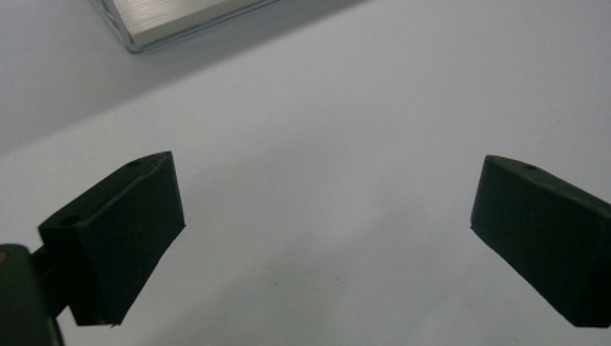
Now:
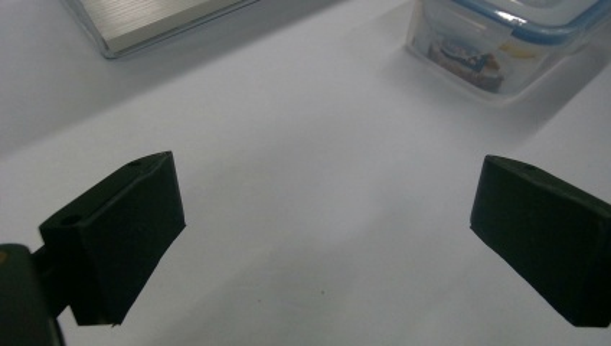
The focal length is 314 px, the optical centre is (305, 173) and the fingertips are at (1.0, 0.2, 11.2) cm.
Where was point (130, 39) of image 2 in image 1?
[154, 34]
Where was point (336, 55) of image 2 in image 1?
[353, 54]
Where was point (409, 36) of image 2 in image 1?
[426, 37]
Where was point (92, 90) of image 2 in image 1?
[117, 81]
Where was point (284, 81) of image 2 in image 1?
[301, 79]
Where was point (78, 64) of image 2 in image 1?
[104, 57]
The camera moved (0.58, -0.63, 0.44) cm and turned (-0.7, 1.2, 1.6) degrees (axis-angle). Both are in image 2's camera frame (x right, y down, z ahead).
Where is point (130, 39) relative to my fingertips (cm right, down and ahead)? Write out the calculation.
Same point in image 1: (154, 34)
Lens distortion: small, but the shift is too small to rely on once the turn is undone
Estimated depth ≈ 21.0 cm
Right of the camera ≈ -11.9 cm
Down from the camera ≈ -9.0 cm
Offset = (right, down, depth) - fingertips = (-11.9, -9.0, 21.0) - (1.0, 0.2, 11.2) = (-12.9, -9.2, 9.8) cm
Would the fingertips close on that exact spot? no
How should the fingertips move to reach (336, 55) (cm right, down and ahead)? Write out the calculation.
Same point in image 1: (353, 54)
Lens distortion: small
With the camera's turn undone = (353, 54) rotated by (0.7, -1.2, -1.6) degrees = (343, 49)
Disparity in x = 343 - 336 = 7 px, too small to triangulate
Estimated depth ≈ 21.7 cm
Right of the camera = (x - centre x) · depth / focal length = (336 - 305) · 21.7 / 314 = 2.1 cm
Down from the camera = (y - centre y) · depth / focal length = (55 - 173) · 21.7 / 314 = -8.2 cm
Offset = (right, down, depth) - fingertips = (2.1, -8.2, 21.7) - (1.0, 0.2, 11.2) = (1.1, -8.4, 10.5) cm
Would the fingertips close on that exact spot? no
